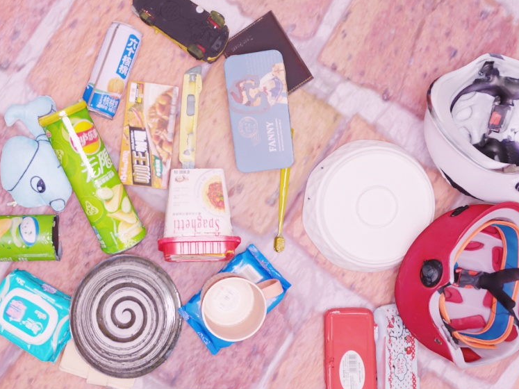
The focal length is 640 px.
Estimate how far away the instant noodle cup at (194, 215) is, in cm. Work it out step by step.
Endpoints: (201, 168), (201, 261)
Actual span ~ 13.4 cm
Span in the image = 261 - 168 = 93 px
Depth = focal length * actual span / span in the image = 640 * 13.4 / 93 = 92.2 cm
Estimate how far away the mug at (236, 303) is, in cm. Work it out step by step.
Endpoints: (202, 292), (282, 292)
Actual span ~ 11.0 cm
Span in the image = 282 - 202 = 80 px
Depth = focal length * actual span / span in the image = 640 * 11.0 / 80 = 88.0 cm
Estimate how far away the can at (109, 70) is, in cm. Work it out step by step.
Endpoints: (128, 25), (96, 113)
Actual span ~ 13.7 cm
Span in the image = sqrt((128 - 96)**2 + (113 - 25)**2) = 94 px
Depth = focal length * actual span / span in the image = 640 * 13.7 / 94 = 93.3 cm
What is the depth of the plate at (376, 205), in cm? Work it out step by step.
Endpoints: (303, 205), (434, 205)
Actual span ~ 19.9 cm
Span in the image = 434 - 303 = 131 px
Depth = focal length * actual span / span in the image = 640 * 19.9 / 131 = 97.2 cm
